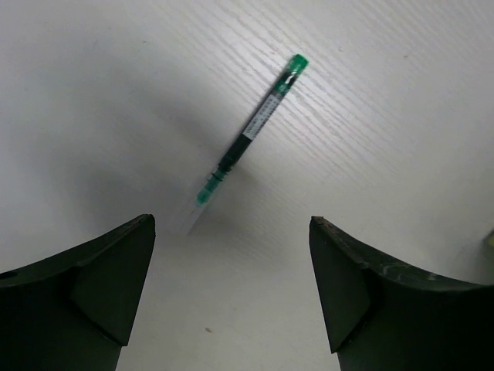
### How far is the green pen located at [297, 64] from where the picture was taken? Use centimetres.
18.4

